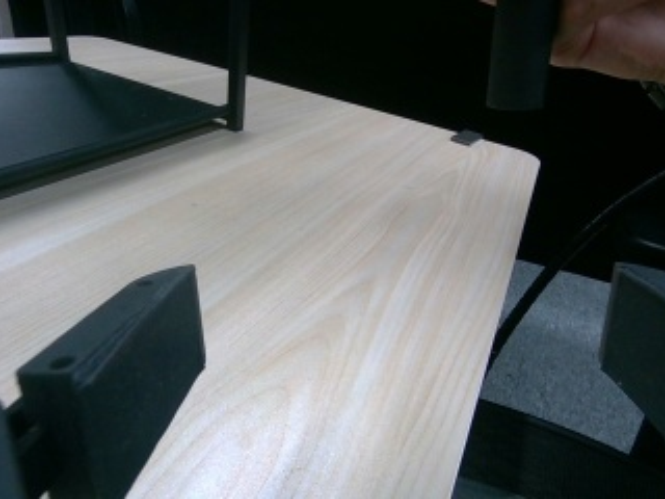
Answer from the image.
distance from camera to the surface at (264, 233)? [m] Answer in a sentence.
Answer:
From the viewpoint of this photo, the surface at (264, 233) is 0.217 m away.
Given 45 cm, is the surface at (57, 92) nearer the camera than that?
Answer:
yes
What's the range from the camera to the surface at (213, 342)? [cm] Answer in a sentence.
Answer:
Looking through the camera, the surface at (213, 342) is about 15.1 cm away.
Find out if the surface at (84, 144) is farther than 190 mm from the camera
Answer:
yes
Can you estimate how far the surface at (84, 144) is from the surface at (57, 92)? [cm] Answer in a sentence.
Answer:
The real-world distance between the surface at (57, 92) and the surface at (84, 144) is approximately 12.1 cm.
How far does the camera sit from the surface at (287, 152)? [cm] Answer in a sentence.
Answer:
In camera coordinates, the surface at (287, 152) has a depth of 32.1 cm.
